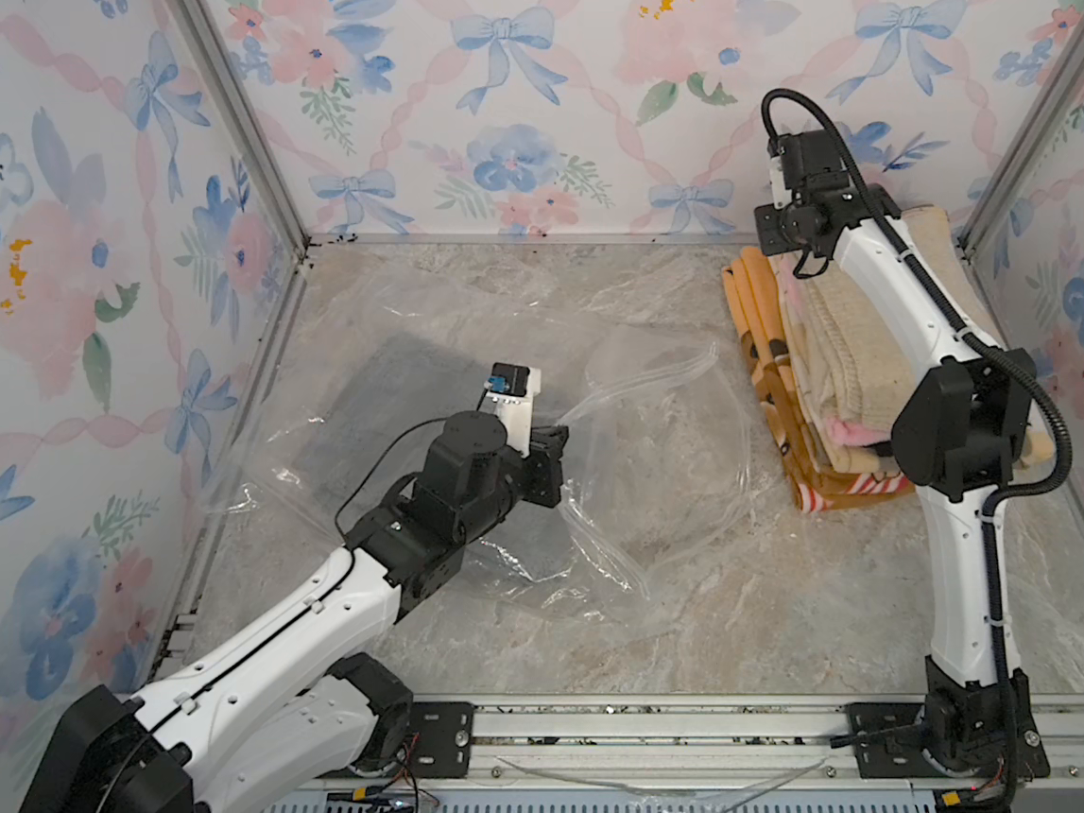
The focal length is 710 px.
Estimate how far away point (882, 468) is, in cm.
87.1
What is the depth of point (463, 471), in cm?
59.6
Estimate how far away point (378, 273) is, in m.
1.18
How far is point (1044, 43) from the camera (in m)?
0.99
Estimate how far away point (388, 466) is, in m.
0.69
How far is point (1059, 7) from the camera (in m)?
0.95
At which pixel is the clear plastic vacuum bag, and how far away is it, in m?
(661, 439), 0.995 m
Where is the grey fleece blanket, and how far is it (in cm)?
(380, 390), 98.9 cm
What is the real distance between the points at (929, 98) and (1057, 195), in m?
0.24
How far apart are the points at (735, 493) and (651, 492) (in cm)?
11.2
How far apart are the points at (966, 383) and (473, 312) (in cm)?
75.0
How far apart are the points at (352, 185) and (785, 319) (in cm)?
74.1
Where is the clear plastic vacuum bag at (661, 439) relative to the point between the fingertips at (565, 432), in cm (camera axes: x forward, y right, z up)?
18.2, 12.7, -4.0
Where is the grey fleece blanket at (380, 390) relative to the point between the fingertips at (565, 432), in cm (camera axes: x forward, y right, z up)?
17.7, -26.7, 2.8
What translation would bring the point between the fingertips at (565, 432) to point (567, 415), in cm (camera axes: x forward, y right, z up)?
-1.7, 0.3, 2.2
